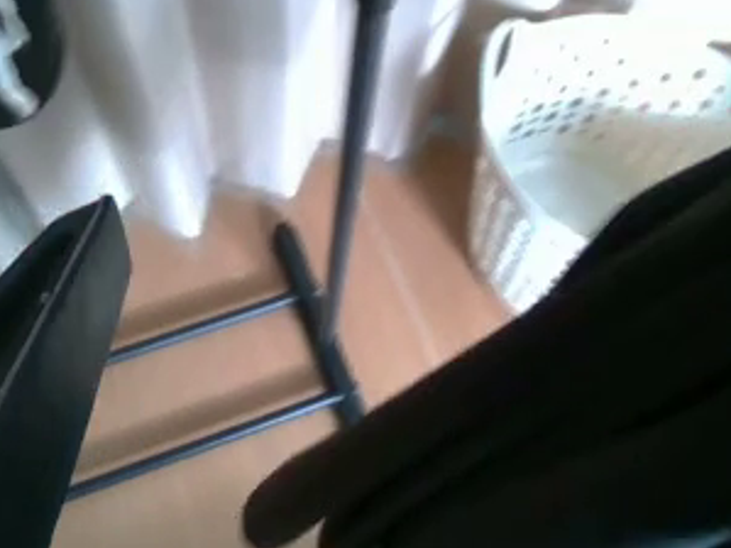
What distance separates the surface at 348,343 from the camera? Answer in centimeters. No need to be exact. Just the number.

117

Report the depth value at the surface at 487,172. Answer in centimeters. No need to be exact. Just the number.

100

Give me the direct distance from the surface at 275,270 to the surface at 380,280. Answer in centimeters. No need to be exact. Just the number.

16

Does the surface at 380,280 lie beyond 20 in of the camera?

yes

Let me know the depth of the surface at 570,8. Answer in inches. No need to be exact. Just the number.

45

